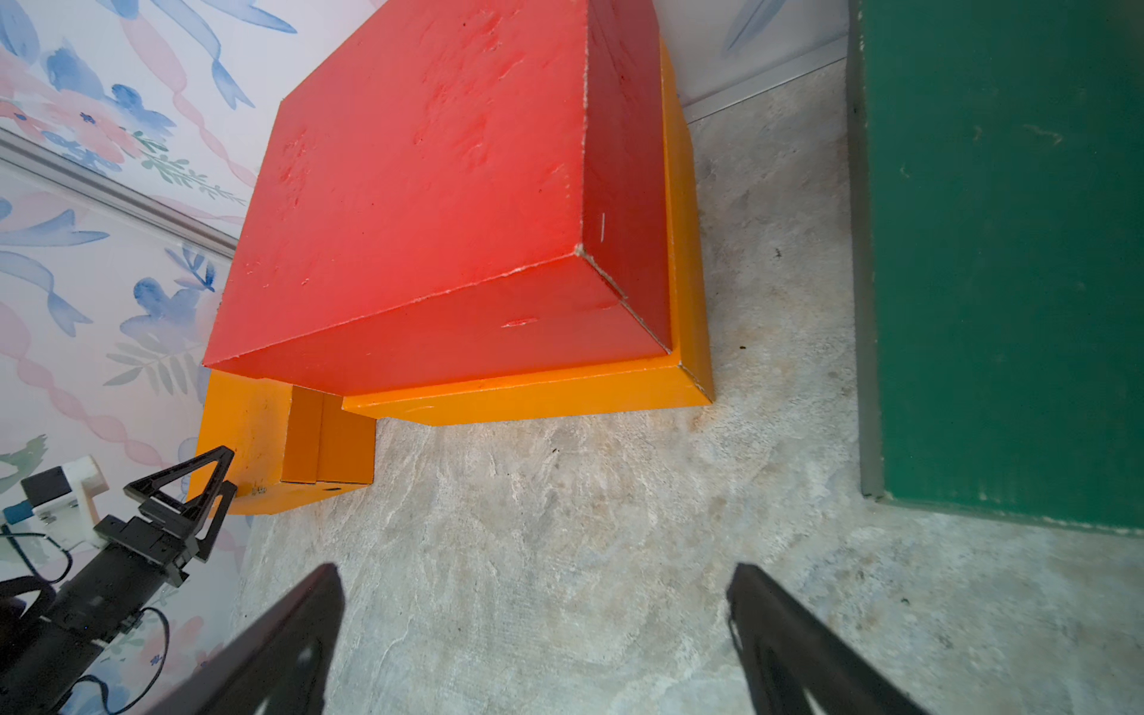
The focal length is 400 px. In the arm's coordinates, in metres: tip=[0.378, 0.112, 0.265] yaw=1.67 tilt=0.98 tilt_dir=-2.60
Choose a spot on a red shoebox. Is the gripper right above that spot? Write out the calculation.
Red shoebox: pixel (454, 242)
Where the gripper would land: (731, 551)
Error right in the image: about -0.055 m
Error up in the image: about 0.121 m
Image right, in the arm's axes = (cos(yaw), sin(yaw)) = (cos(1.67), sin(1.67)) = (-0.099, 0.995)
Image up, in the arm's axes = (-sin(yaw), cos(yaw)) = (-0.995, -0.099)
Move = error right * image right + error up * image up = -0.055 * (-0.099, 0.995) + 0.121 * (-0.995, -0.099) = (-0.115, -0.067) m
Target = tip + move = (0.378, 0.112) + (-0.115, -0.067) = (0.263, 0.045) m
Distance to move = sqrt((-0.115)^2 + (-0.067)^2) = 0.133 m
Lined up (within 0.02 m)? 0.133 >= 0.02, so no
